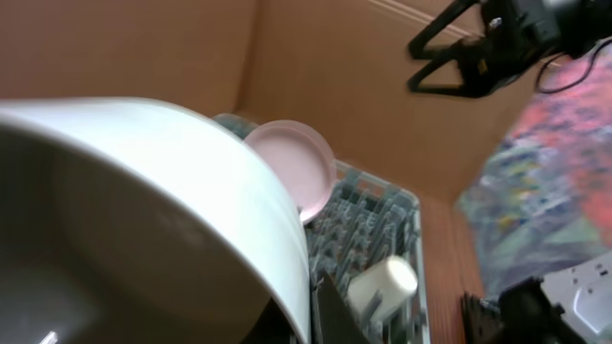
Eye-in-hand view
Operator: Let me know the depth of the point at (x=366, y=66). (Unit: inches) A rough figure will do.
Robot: Around 35in.
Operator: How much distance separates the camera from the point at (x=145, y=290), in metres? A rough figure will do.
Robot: 0.13m, roughly.
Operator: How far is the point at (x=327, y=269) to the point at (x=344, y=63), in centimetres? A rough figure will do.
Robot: Looks like 61cm.
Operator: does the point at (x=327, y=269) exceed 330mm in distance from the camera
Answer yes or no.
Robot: Yes.
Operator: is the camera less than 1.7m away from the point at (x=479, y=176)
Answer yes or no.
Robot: Yes.
